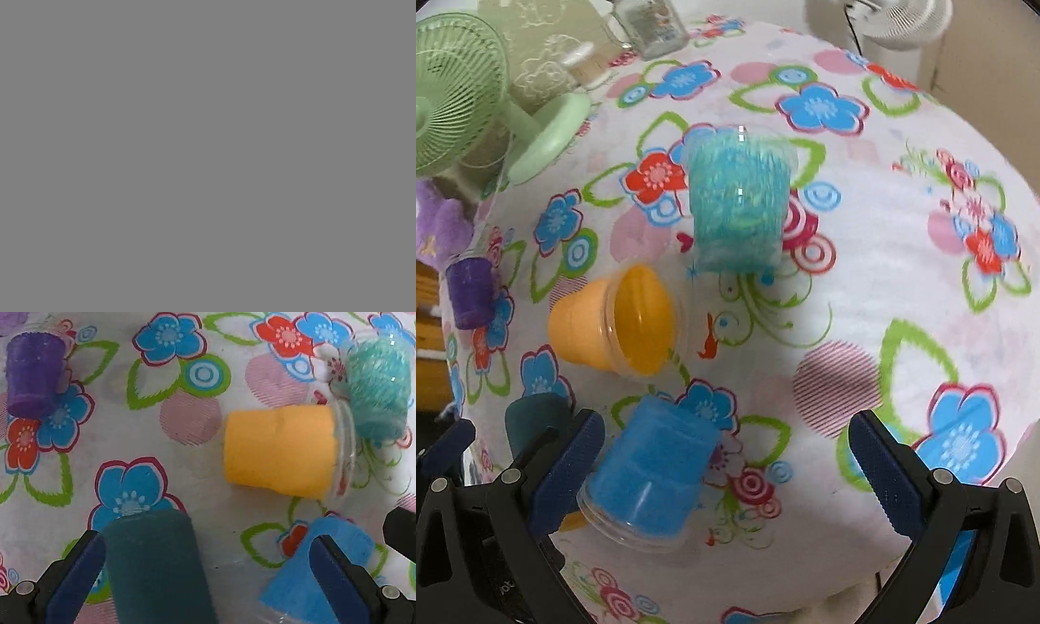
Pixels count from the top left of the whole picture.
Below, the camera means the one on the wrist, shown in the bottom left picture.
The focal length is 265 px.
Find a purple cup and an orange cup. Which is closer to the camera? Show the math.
Purple cup: pixel (34, 372), depth ~ 19.9 cm
Orange cup: pixel (282, 449), depth ~ 15.5 cm
Comparison: 15.5 < 19.9
Answer: orange cup
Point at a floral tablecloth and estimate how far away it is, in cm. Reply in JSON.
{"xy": [161, 426], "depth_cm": 22.8}
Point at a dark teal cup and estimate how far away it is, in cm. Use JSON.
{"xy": [163, 593], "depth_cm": 14.1}
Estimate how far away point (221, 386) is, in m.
0.24
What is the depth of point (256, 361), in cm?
24.3
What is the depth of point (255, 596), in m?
0.18
